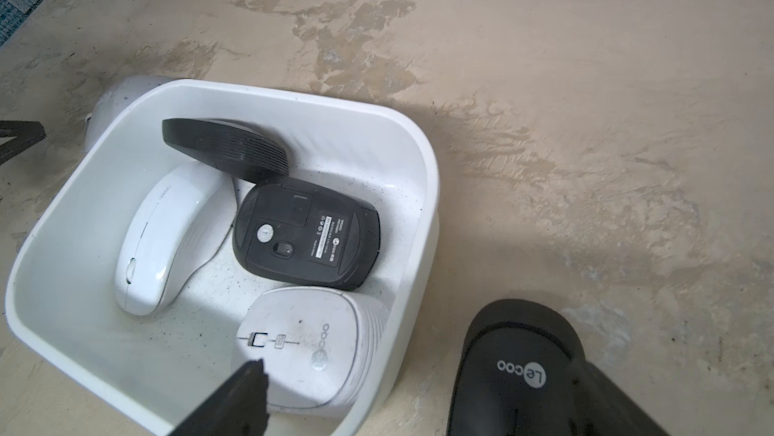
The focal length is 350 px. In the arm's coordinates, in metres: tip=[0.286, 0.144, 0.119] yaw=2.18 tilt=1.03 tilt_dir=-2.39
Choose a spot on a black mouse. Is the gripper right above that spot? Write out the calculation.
Black mouse: at (512, 395)
Where the gripper would land: (458, 399)
Gap right in the image ≈ 0.024 m
Gap up in the image ≈ 0.001 m
Image right, in the arm's axes = (cos(yaw), sin(yaw)) = (cos(2.18), sin(2.18)) = (-0.572, 0.820)
Image up, in the arm's axes = (-sin(yaw), cos(yaw)) = (-0.820, -0.572)
Move = gap right × image right + gap up × image up = 0.024 × (-0.572, 0.820) + 0.001 × (-0.820, -0.572) = (-0.015, 0.019) m
Goal = tip + move = (0.286, 0.144) + (-0.015, 0.019) = (0.271, 0.163) m
Distance to move = √((-0.015)² + 0.019²) = 0.024 m
Lined up (within 0.02 m)? 0.024 ≥ 0.02, so no
